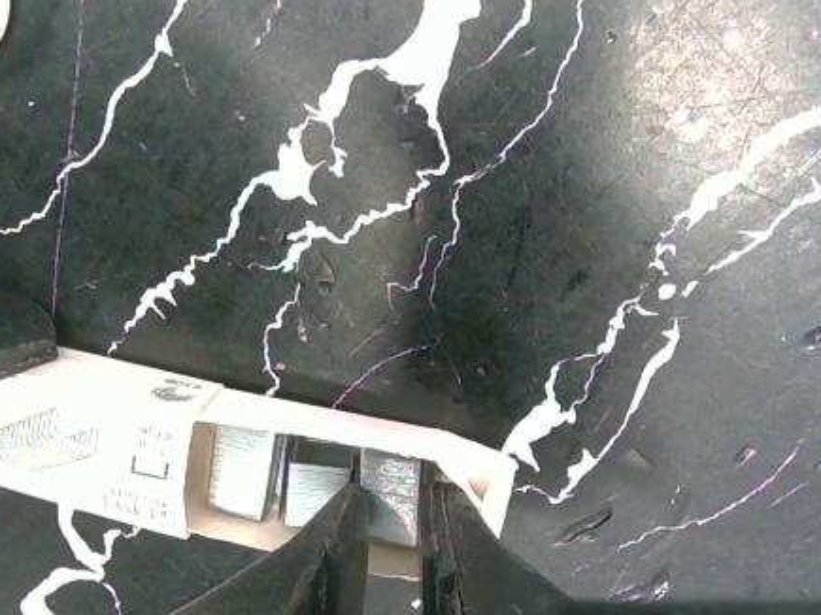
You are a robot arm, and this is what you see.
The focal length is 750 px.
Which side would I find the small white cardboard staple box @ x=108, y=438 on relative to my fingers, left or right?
Left.

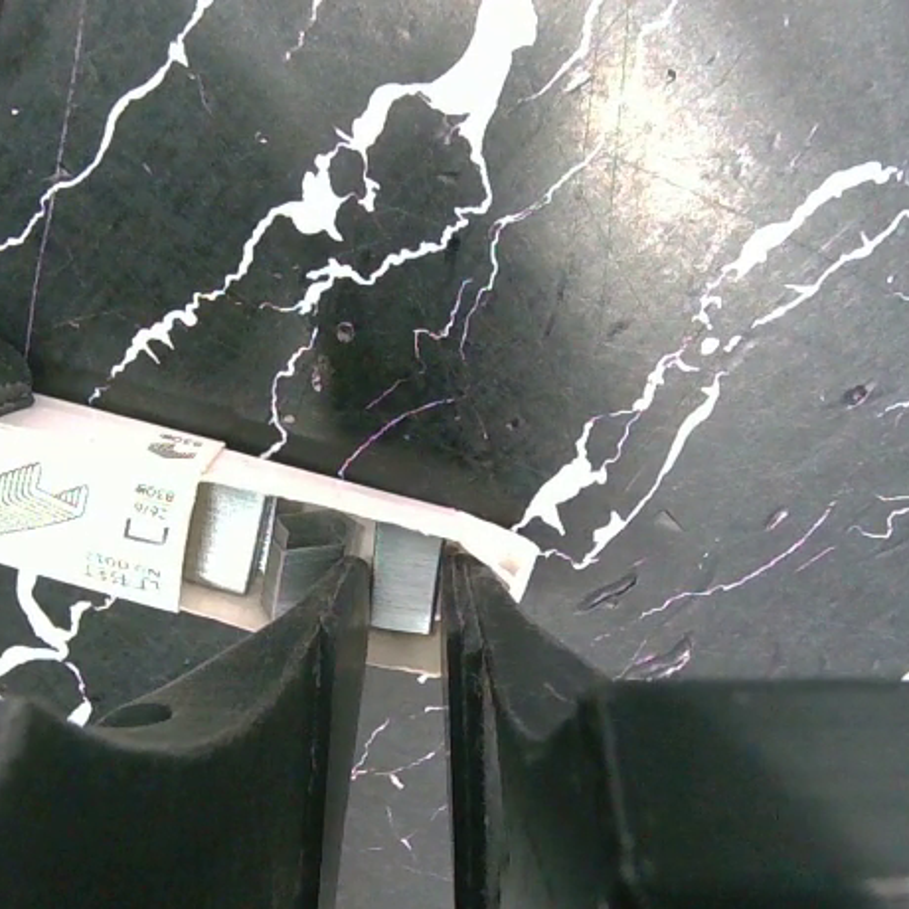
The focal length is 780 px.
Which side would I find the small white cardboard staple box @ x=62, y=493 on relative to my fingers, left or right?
Left.

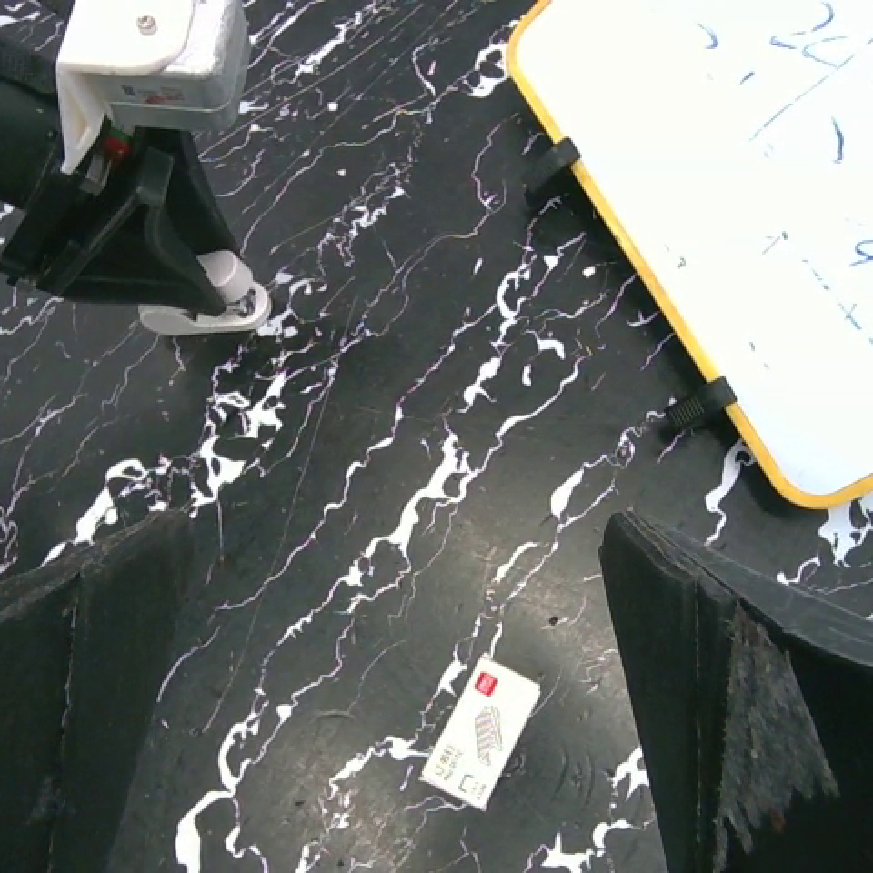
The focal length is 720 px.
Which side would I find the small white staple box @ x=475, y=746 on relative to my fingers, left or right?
Right.

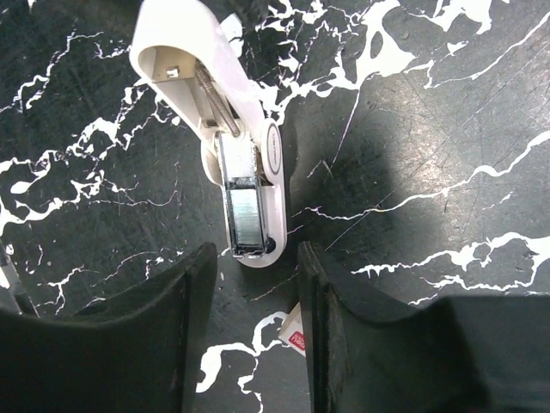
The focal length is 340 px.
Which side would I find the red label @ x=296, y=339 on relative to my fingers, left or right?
Right.

